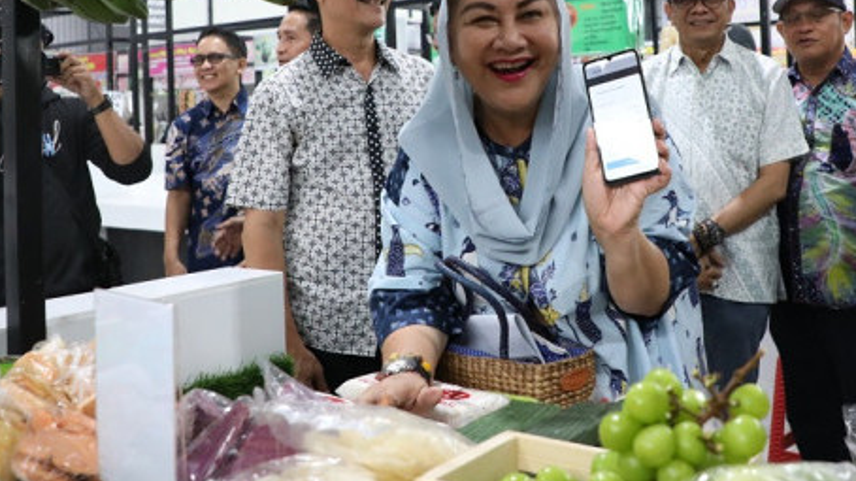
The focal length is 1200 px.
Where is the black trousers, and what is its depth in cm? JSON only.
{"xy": [834, 370], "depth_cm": 267.8}
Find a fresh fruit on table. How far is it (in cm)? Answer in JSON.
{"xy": [655, 451], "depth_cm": 97.7}
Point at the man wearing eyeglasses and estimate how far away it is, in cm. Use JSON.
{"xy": [843, 223], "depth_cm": 257.7}
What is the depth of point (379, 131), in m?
2.214
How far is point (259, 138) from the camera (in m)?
2.178
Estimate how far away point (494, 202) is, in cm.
158.8
